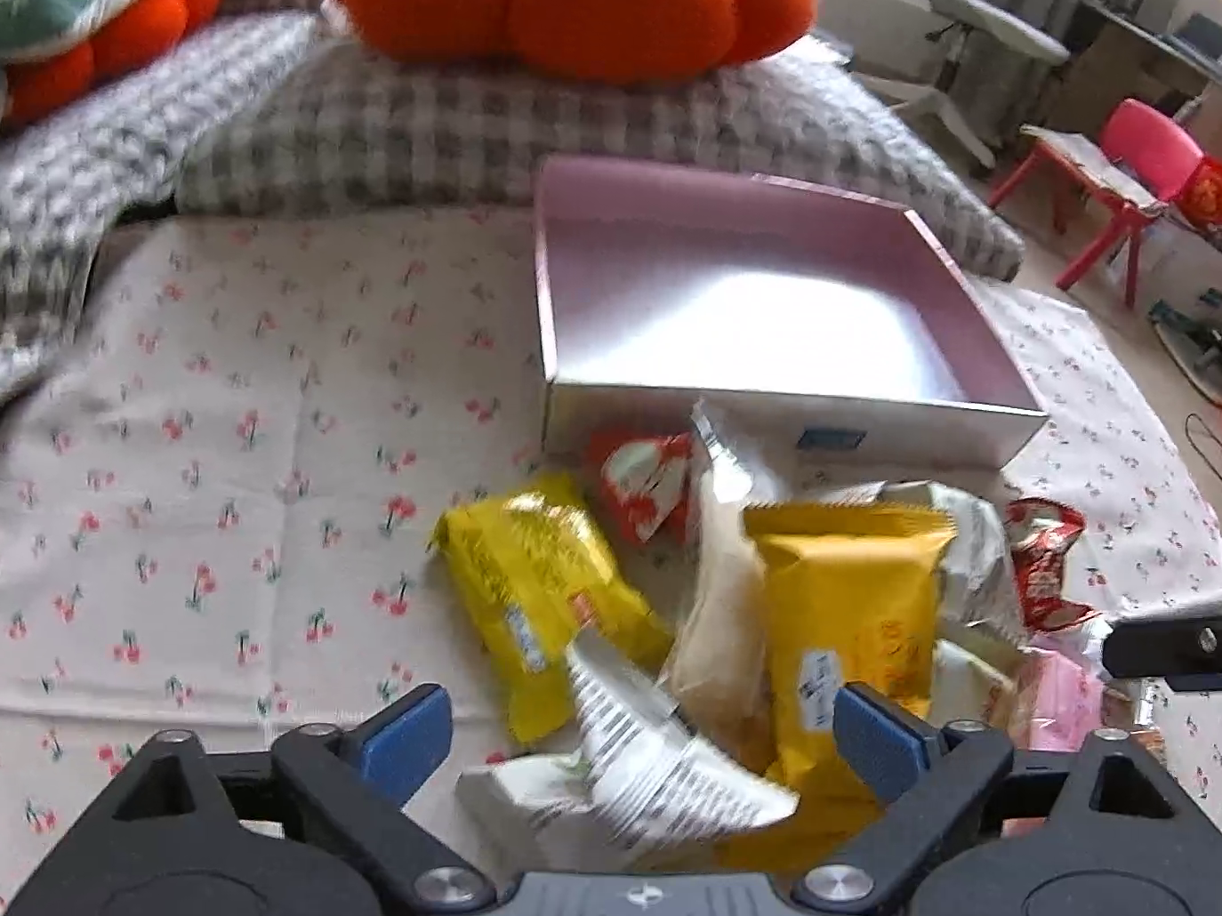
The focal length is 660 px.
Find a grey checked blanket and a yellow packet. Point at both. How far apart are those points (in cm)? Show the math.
Grey checked blanket: pixel (358, 131), depth ≈ 32.0 cm
Yellow packet: pixel (531, 560), depth ≈ 22.6 cm
Offset in the image plane ≈ 28.8 cm
Depth offset = 32.0 − 22.6 = 9.4 cm
Distance = √(offset in the image plane² + depth offset²) = √(28.8² + 9.4²) = 30.3 cm
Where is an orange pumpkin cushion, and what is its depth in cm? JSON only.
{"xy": [590, 6], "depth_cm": 28.6}
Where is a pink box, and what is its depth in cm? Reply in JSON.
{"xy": [817, 311], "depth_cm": 36.8}
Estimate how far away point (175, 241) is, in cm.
30.3
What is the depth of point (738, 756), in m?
0.199
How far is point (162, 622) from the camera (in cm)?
20.5
